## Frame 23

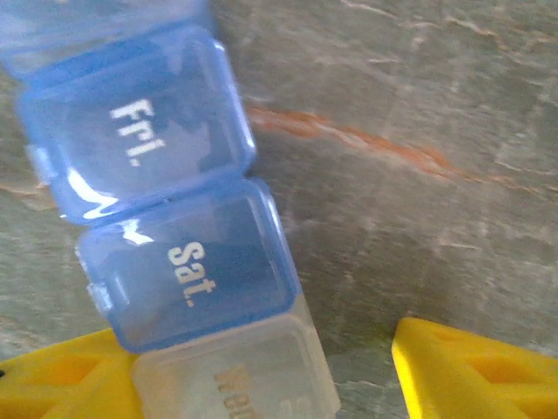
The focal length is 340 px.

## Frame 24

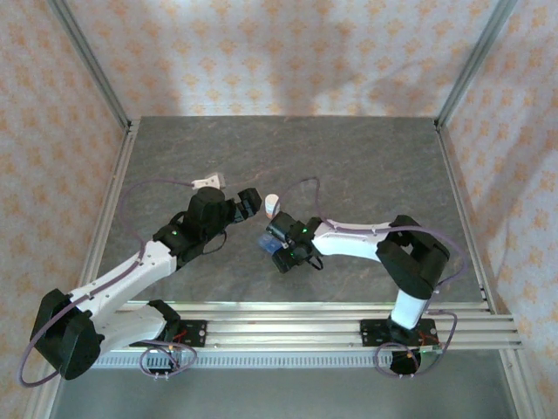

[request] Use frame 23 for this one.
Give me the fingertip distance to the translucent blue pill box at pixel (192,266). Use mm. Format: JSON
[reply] {"value_mm": 37}
